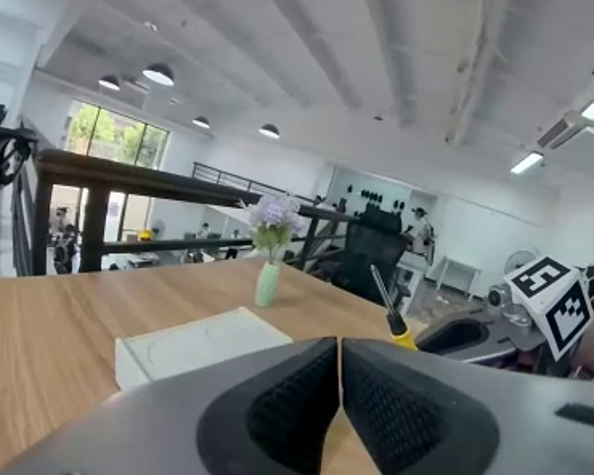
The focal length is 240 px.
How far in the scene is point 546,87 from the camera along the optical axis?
1804mm

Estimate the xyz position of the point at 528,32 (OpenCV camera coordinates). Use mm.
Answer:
(2347, -2170, 1318)

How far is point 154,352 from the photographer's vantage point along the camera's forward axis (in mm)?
308

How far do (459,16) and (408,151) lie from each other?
11.385 ft

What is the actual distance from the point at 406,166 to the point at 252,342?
563.1 centimetres

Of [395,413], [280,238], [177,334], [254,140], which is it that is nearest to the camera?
[395,413]

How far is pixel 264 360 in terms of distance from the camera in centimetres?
8.7

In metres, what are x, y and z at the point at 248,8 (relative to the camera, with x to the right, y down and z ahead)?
(-0.894, -3.449, 2.853)

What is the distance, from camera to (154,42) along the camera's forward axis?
393.4 cm

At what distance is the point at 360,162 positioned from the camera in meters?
5.407

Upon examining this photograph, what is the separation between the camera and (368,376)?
0.086 m

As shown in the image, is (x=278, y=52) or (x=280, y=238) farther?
(x=278, y=52)

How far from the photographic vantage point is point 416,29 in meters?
2.246

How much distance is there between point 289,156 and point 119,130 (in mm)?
4369

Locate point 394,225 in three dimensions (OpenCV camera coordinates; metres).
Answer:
(0.798, -0.095, 1.894)

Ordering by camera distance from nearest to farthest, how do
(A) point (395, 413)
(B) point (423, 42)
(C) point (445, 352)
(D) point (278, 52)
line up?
(A) point (395, 413) < (C) point (445, 352) < (B) point (423, 42) < (D) point (278, 52)

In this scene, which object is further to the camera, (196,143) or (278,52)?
(196,143)

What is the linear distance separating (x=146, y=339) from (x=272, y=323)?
33.7 cm

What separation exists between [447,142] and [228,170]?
5.509 metres

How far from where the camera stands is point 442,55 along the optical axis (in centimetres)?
245.6

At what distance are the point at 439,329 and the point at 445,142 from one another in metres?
5.952

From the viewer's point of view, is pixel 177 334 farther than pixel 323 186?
No

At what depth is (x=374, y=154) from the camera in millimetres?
5298
